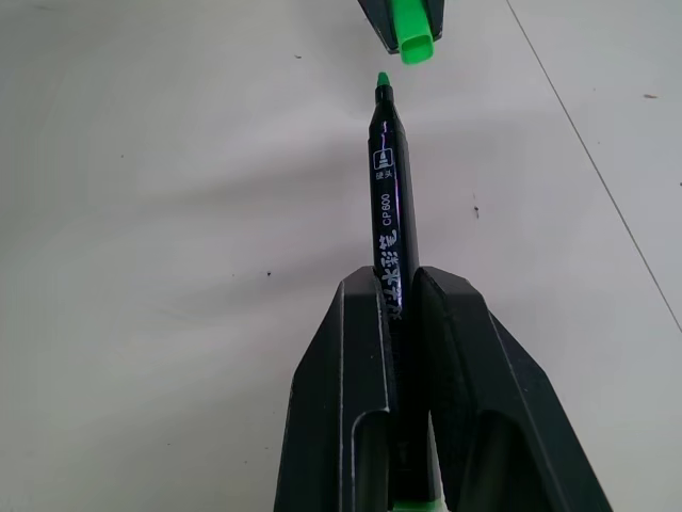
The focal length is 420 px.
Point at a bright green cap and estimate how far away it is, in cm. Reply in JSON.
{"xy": [410, 21], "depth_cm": 14.4}
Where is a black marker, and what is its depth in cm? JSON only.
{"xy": [394, 235], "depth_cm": 9.7}
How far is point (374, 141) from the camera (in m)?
0.11
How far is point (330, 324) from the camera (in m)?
0.07
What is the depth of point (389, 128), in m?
0.10
